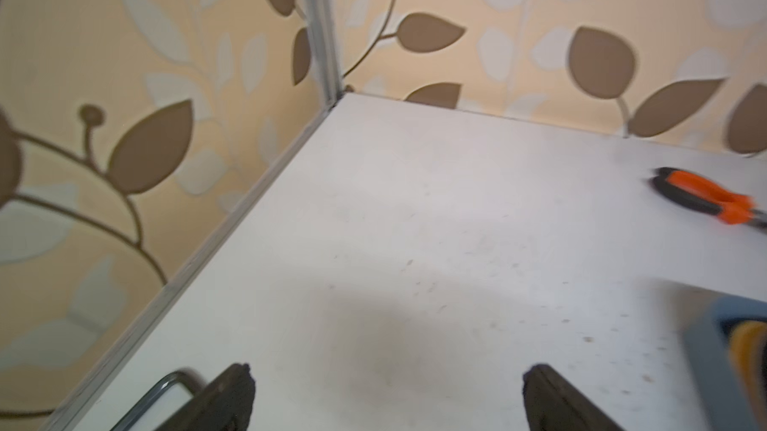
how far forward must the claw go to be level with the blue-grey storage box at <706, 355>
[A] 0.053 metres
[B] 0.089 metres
[B]
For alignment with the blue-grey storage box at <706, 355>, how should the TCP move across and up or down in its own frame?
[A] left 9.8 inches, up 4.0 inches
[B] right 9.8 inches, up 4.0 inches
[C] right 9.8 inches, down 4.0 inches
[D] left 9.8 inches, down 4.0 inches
[C]
